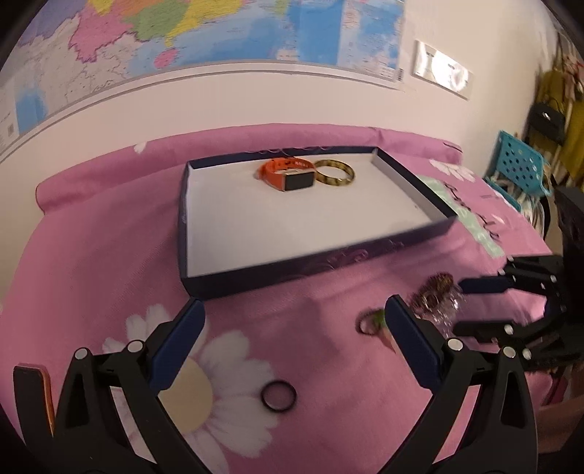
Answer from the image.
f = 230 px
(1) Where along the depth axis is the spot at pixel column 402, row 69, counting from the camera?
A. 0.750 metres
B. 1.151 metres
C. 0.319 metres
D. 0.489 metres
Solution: C
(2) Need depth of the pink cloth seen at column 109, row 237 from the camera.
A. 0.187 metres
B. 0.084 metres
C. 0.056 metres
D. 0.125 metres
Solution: A
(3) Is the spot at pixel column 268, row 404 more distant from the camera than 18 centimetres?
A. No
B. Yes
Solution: A
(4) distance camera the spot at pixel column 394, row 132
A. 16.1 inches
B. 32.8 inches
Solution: A
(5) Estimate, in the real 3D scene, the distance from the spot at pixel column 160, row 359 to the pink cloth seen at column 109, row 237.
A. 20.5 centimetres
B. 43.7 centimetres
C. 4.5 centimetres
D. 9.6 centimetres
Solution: A
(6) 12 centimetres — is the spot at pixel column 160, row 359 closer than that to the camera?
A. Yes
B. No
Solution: A
